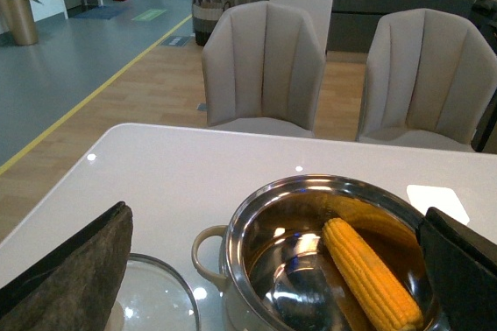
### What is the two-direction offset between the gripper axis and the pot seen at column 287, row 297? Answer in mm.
46mm to the right; 303mm down.

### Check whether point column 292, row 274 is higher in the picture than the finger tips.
No.

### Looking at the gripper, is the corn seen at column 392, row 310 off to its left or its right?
Right.

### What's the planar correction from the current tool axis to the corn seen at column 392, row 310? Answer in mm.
140mm to the right; 246mm down.

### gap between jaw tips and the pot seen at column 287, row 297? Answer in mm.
363mm.

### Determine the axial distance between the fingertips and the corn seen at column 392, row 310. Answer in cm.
13.7cm.

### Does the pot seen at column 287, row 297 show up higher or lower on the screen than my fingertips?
Lower.

